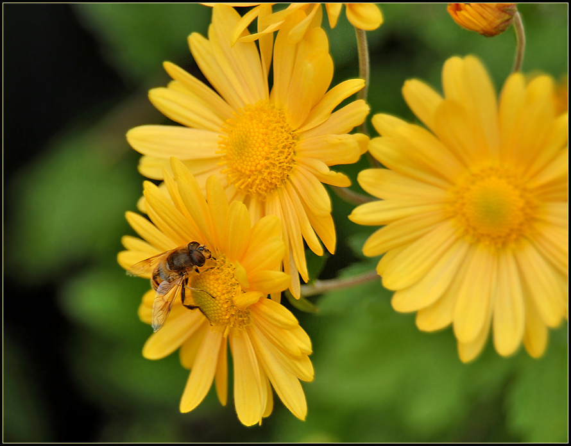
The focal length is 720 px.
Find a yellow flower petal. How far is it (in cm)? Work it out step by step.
Position in the image: (507, 307)
Edge pixels: (507, 252), (507, 355)
Size in the image = 355 - 252 = 103 px
Actual size ~ 1.5 cm
Distance = focal length * actual size / size in the image = 720 * 1.5 / 103 = 10.5 cm
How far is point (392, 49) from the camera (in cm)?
16.3
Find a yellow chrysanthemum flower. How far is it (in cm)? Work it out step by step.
Position in the image: (473, 207)
Edge pixels: (460, 59), (480, 348)
Size in the image = sqrt((480 - 460)**2 + (348 - 59)**2) = 290 px
Actual size ~ 4.2 cm
Distance = focal length * actual size / size in the image = 720 * 4.2 / 290 = 10.4 cm
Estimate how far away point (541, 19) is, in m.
0.15
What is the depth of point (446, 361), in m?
0.15
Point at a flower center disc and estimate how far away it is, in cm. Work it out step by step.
Position in the image: (256, 148)
Edge pixels: (254, 193), (260, 100)
Size in the image = sqrt((260 - 254)**2 + (193 - 100)**2) = 93 px
Actual size ~ 1.5 cm
Distance = focal length * actual size / size in the image = 720 * 1.5 / 93 = 11.6 cm
